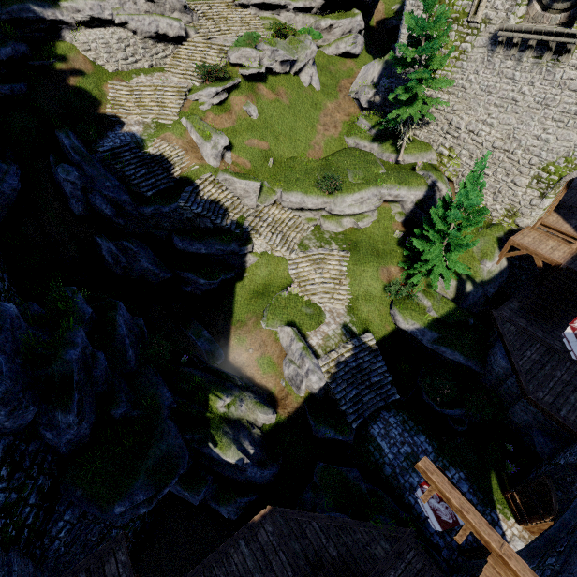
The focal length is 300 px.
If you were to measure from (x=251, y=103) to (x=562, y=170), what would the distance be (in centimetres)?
2135

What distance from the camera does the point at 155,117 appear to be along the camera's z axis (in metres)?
21.4

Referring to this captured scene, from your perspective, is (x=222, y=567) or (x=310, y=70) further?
(x=310, y=70)

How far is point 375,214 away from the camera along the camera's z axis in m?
21.7

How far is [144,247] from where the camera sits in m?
19.1

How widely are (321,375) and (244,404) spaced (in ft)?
14.5

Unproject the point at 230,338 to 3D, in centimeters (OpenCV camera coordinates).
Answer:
(-372, 327, 1940)

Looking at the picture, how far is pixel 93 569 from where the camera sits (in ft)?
28.1

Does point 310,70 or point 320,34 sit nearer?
point 310,70

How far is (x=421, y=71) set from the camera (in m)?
18.4

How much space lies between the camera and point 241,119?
22817 millimetres

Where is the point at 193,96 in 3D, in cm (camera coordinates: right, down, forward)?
(-686, -1380, 2184)

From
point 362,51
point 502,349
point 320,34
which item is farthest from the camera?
point 362,51

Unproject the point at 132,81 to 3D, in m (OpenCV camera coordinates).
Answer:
(-11.56, -15.36, 22.50)

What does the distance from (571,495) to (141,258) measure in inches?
961

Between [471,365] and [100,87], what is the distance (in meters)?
30.7

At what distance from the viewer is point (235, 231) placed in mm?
19731

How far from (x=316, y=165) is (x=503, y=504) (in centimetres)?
2371

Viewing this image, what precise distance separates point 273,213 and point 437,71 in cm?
1549

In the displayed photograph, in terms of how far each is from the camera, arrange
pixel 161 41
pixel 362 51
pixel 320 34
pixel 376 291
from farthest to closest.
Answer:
pixel 362 51
pixel 320 34
pixel 161 41
pixel 376 291

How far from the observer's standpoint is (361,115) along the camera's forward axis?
82.9 feet

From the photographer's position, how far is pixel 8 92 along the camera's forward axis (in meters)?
17.1
